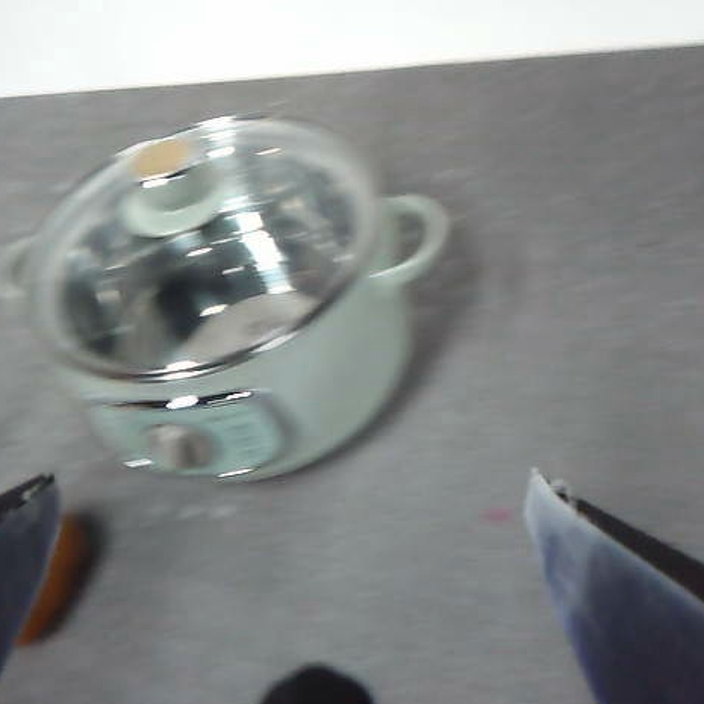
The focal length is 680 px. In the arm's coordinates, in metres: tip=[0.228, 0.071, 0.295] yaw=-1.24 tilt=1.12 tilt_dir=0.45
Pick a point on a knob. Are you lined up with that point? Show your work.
Knob: at (177, 445)
Where the gripper would land if lowered straight down: below the image
Error right in the image ≈ -0.115 m
Error up in the image ≈ 0.154 m
Image right, in the arm's axes = (cos(yaw), sin(yaw)) = (cos(-1.24), sin(-1.24)) = (0.325, -0.946)
Image up, in the arm's axes = (-sin(yaw), cos(yaw)) = (0.946, 0.325)
Move = error right × image right + error up × image up = -0.115 × (0.325, -0.946) + 0.154 × (0.946, 0.325) = (0.108, 0.159) m
Target = tip + move = (0.228, 0.071) + (0.108, 0.159) = (0.336, 0.230) m
Length of the move = √(0.108² + 0.159²) = 0.192 m
Lined up (within 0.02 m)? 0.192 ≥ 0.02, so no
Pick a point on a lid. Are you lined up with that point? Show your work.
Lid: at (194, 253)
Where the gripper would land if lowered straight down: below the image
Error right in the image ≈ -0.131 m
Error up in the image ≈ 0.338 m
Image right, in the arm's axes = (cos(yaw), sin(yaw)) = (cos(-1.24), sin(-1.24)) = (0.325, -0.946)
Image up, in the arm's axes = (-sin(yaw), cos(yaw)) = (0.946, 0.325)
Move = error right × image right + error up × image up = -0.131 × (0.325, -0.946) + 0.338 × (0.946, 0.325) = (0.277, 0.234) m
Target = tip + move = (0.228, 0.071) + (0.277, 0.234) = (0.505, 0.305) m
Length of the move = √(0.277² + 0.234²) = 0.363 m
Lined up (within 0.02 m)? 0.363 ≥ 0.02, so no
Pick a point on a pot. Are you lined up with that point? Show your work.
Pot: at (211, 291)
Where the gripper would land if lowered straight down: below the image
Error right in the image ≈ -0.130 m
Error up in the image ≈ 0.333 m
Image right, in the arm's axes = (cos(yaw), sin(yaw)) = (cos(-1.24), sin(-1.24)) = (0.325, -0.946)
Image up, in the arm's axes = (-sin(yaw), cos(yaw)) = (0.946, 0.325)
Move = error right × image right + error up × image up = -0.130 × (0.325, -0.946) + 0.333 × (0.946, 0.325) = (0.273, 0.231) m
Target = tip + move = (0.228, 0.071) + (0.273, 0.231) = (0.501, 0.302) m
Length of the move = √(0.273² + 0.231²) = 0.358 m
Lined up (within 0.02 m)? 0.358 ≥ 0.02, so no
